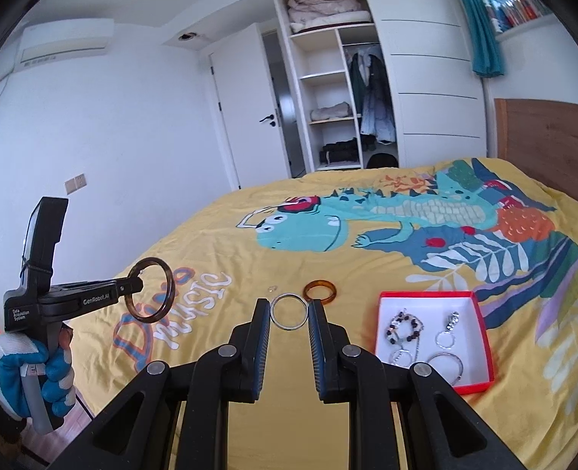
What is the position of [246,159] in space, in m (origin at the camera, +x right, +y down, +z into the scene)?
(-0.453, -0.799, 2.391)

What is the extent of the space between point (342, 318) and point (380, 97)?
5.162ft

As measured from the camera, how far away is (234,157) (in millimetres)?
2503

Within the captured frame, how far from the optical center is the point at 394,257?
560 millimetres

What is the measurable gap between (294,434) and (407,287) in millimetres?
370

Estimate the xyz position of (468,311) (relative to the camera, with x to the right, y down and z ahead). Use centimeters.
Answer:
(35.6, 14.6, 34.6)

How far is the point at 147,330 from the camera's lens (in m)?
0.48

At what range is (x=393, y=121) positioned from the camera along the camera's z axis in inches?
55.26

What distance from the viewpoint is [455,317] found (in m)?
0.35

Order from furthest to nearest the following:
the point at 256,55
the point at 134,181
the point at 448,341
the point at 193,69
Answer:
the point at 193,69
the point at 256,55
the point at 134,181
the point at 448,341

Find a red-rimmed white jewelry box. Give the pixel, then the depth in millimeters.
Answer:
(474, 310), 327 millimeters

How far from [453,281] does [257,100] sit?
2.09m

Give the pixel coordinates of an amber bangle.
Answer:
(320, 291)

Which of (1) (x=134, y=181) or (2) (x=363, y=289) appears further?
(1) (x=134, y=181)

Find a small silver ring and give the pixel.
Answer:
(272, 289)

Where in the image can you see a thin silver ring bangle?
[280, 323]

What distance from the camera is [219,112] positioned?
2295mm

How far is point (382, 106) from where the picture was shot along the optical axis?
1397mm

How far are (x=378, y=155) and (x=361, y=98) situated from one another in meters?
0.62

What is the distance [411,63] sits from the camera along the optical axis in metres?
1.12

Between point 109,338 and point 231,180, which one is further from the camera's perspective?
point 231,180
